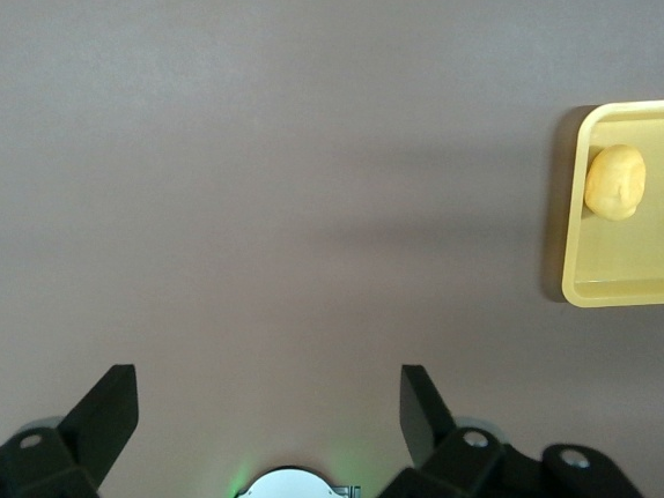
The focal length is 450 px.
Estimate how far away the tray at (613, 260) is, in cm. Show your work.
Physical span ≈ 25.9 cm
Edges: (613, 103), (613, 305)
Apparent span = 305 − 103 = 202 px
Depth = focal length × physical span / apparent span = 450 × 25.9 / 202 = 57.7 cm
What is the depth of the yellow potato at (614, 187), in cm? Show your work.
Physical span ≈ 8.7 cm
Edges: (610, 220), (620, 145)
Apparent span = √((620 − 610)² + (220 − 145)²) = 76 px
Depth = focal length × physical span / apparent span = 450 × 8.7 / 76 = 51.5 cm
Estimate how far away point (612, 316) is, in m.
0.605
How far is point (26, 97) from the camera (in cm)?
54.4
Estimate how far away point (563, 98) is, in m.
0.536
